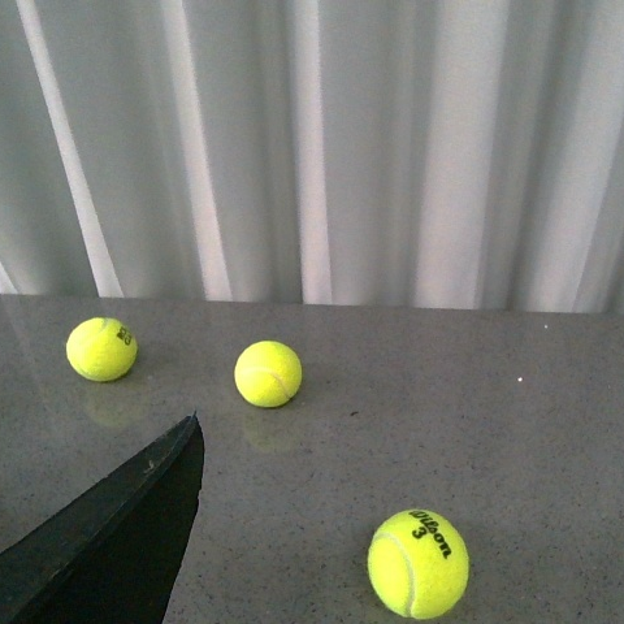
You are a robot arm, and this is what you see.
### How far laterally do the gripper fingers have to travel to be aligned with the ball @ column 417, row 558?
A: left 2.3 cm
B: right 2.3 cm
B

### Estimate depth: the ball @ column 417, row 558.
A: 125.0 cm
B: 245.8 cm
C: 32.4 cm
D: 63.6 cm
C

### Quick one: in the hand's frame, is the ball @ column 417, row 558 up or down from the tool line, and how far?
A: up 22.3 cm
B: down 22.3 cm
B

